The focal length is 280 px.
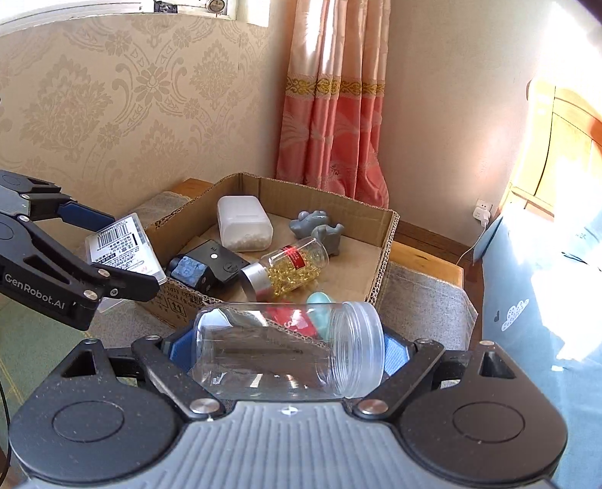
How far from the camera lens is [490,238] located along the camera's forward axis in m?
1.057

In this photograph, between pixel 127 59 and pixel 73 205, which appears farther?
pixel 127 59

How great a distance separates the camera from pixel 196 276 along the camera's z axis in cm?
26.5

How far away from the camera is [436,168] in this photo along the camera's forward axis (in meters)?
1.235

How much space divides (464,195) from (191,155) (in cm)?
124.6

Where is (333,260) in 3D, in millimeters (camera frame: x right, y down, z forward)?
(43, 20, 374)

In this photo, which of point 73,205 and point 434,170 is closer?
point 73,205

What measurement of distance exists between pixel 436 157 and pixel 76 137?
135.6 centimetres

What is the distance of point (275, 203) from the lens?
438 millimetres

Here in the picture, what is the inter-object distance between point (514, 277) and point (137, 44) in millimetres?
1126

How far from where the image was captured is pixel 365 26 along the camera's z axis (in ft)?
2.488

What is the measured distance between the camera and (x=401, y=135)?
1.221 metres

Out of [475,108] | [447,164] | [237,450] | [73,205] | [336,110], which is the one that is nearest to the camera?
[237,450]

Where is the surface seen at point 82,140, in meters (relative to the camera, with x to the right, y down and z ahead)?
(-0.324, -0.163, 0.314)

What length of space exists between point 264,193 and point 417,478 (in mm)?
426

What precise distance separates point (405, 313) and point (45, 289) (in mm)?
345

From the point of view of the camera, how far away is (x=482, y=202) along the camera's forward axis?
3.976ft

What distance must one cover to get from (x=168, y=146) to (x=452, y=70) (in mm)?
1193

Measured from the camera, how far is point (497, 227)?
1.029 m

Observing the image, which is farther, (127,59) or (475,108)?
(475,108)

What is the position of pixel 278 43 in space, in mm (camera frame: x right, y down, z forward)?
(-58, -590, 683)

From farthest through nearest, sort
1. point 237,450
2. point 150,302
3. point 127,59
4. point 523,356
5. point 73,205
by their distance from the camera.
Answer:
point 523,356
point 127,59
point 150,302
point 73,205
point 237,450

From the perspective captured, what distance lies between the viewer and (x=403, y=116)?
1.170 meters
